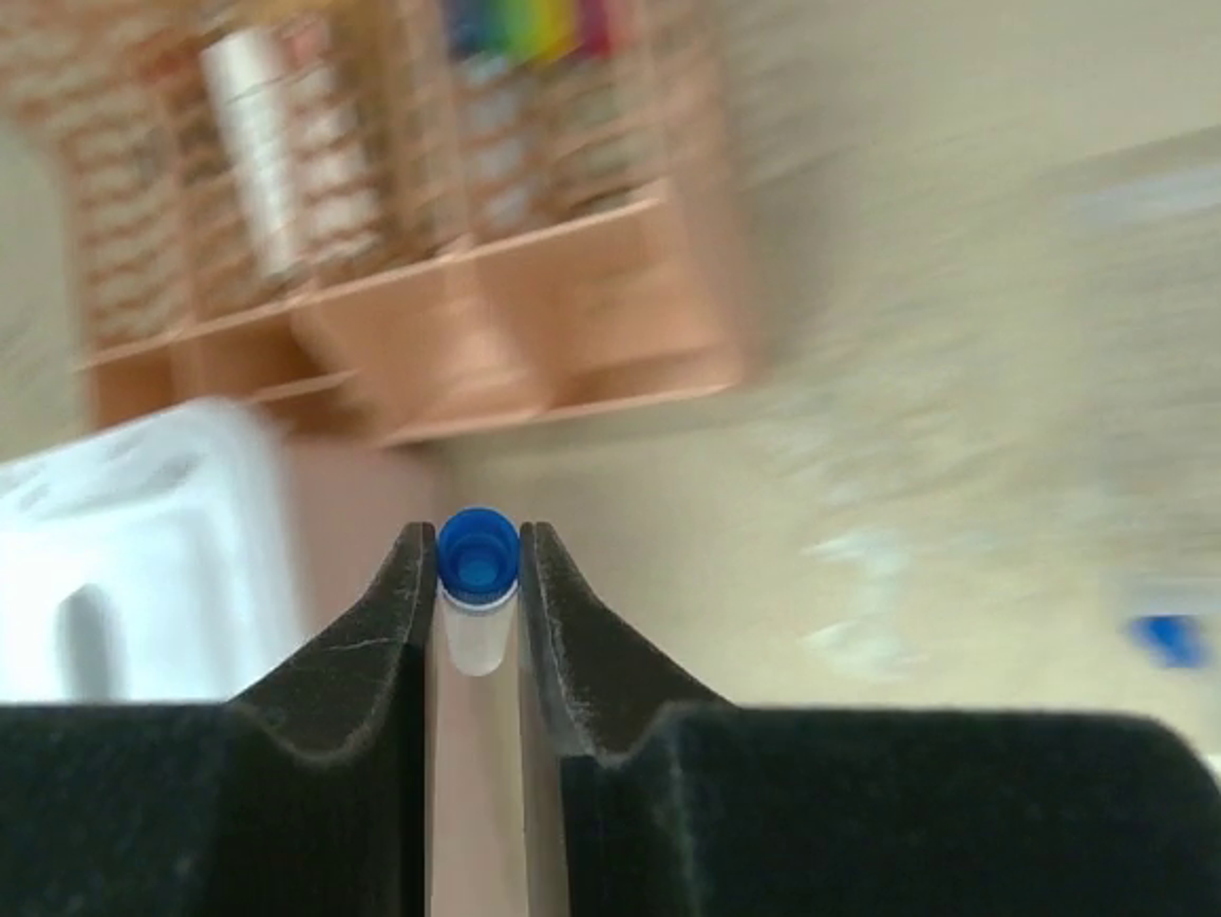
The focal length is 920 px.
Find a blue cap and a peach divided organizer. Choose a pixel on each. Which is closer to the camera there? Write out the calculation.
Blue cap: at (476, 541), depth ≈ 13.0 cm
Peach divided organizer: at (377, 125), depth ≈ 43.7 cm
Comparison: 13.0 < 43.7
Closer: blue cap
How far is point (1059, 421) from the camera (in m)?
0.318
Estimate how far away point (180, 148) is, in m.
0.452
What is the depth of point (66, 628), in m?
0.382
